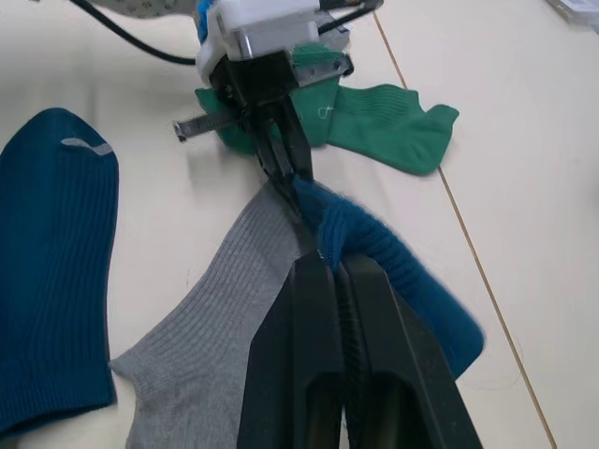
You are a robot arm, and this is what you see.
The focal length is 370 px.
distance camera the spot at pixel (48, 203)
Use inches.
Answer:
8.8 inches
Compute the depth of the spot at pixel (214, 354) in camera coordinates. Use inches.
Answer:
8.0 inches
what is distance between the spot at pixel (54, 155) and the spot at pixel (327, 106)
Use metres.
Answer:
0.203 metres
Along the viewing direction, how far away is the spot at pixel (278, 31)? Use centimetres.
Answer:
16.3 centimetres
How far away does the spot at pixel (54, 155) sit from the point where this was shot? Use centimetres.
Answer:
23.6 centimetres
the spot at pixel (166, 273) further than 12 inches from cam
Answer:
no
